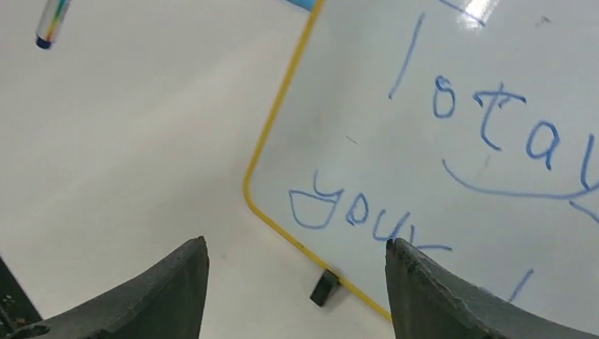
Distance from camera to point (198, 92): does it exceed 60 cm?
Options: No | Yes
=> No
